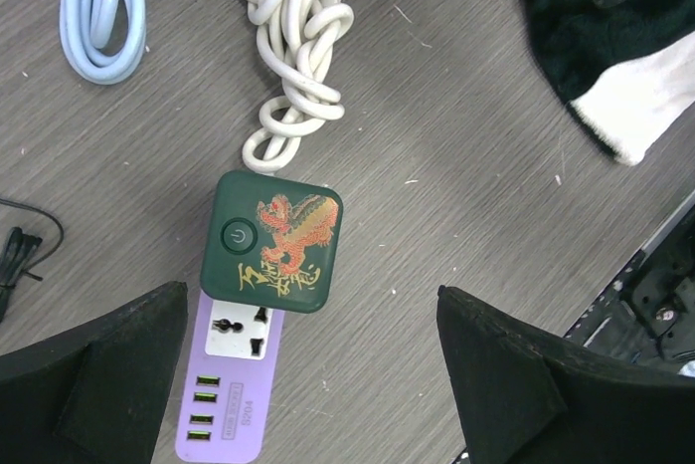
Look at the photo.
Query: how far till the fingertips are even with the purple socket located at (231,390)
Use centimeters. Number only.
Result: 0.7
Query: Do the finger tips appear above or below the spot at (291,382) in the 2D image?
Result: above
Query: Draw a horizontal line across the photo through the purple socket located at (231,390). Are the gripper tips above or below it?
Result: above
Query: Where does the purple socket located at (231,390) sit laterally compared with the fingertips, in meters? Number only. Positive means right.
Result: -0.046
